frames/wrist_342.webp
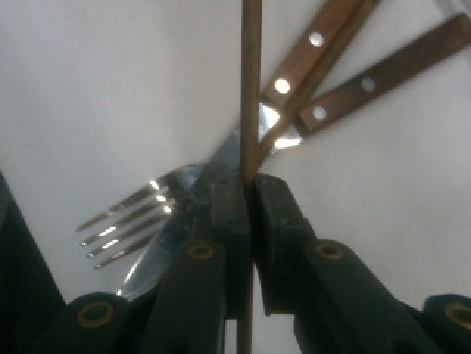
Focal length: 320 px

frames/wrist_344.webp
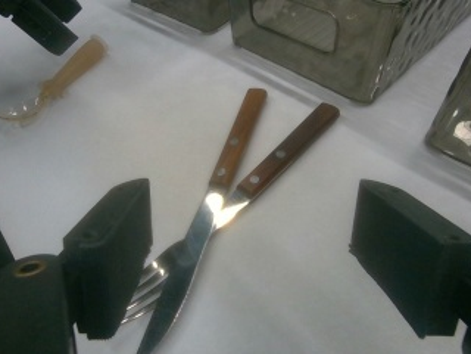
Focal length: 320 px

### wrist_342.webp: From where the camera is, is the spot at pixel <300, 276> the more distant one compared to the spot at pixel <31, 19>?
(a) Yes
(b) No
b

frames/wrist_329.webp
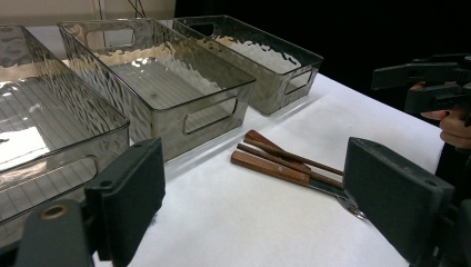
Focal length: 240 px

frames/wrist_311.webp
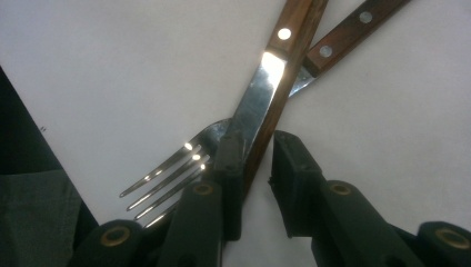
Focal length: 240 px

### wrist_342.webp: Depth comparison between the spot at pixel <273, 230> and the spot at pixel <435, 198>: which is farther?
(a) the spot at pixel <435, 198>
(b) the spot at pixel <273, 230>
a

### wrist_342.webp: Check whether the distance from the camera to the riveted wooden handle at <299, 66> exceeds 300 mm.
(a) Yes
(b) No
b

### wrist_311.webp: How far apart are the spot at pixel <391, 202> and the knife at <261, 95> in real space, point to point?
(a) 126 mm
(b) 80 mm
b

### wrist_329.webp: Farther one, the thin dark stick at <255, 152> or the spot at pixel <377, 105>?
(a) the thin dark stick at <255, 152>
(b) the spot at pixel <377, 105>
b

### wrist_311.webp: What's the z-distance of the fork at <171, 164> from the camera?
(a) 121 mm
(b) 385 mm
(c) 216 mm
a

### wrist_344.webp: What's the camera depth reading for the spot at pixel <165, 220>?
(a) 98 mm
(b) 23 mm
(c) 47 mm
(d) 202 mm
d

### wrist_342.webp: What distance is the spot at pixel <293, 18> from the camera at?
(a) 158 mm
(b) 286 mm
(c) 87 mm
a

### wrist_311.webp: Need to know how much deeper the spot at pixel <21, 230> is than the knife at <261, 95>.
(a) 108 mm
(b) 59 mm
b

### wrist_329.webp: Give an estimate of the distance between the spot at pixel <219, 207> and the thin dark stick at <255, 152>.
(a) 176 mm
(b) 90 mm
b

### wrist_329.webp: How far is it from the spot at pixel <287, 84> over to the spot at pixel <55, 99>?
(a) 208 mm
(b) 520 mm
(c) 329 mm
c

